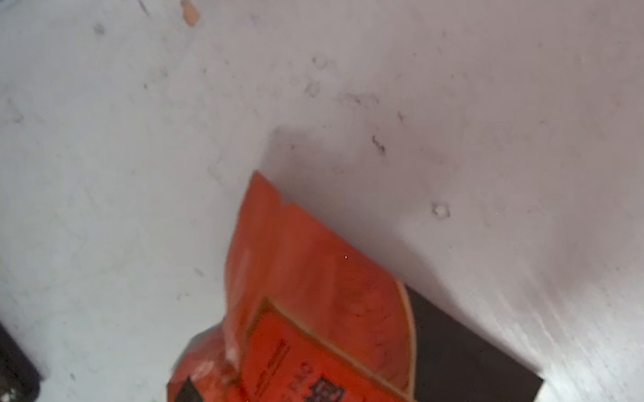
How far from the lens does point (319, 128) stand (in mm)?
127

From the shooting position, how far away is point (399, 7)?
4.53 inches

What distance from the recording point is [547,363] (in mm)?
121

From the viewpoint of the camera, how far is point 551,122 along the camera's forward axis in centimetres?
10.9

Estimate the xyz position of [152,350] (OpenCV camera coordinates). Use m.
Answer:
(-0.048, 0.041, 0.158)

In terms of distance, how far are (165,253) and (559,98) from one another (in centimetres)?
10.9

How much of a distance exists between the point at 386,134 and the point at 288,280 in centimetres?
4.0

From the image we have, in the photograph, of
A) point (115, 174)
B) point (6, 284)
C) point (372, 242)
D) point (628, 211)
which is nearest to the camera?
point (628, 211)

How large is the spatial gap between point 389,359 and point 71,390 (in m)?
0.109

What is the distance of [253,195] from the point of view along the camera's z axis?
133 mm

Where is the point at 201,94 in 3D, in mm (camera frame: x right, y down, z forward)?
(-29, -25, 135)

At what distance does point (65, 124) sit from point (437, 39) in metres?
0.102

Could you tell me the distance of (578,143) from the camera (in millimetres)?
108

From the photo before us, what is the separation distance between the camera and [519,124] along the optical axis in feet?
0.366

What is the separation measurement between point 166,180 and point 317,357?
62 millimetres

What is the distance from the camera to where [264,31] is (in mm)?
127

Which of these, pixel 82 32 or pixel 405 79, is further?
pixel 82 32

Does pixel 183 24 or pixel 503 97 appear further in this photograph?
pixel 183 24

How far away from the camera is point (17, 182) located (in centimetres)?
16.0

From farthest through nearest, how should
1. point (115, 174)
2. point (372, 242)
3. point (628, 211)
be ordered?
point (115, 174), point (372, 242), point (628, 211)

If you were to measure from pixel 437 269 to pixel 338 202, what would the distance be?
3.0cm

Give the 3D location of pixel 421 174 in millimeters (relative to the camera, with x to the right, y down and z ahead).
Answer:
(25, -6, 121)
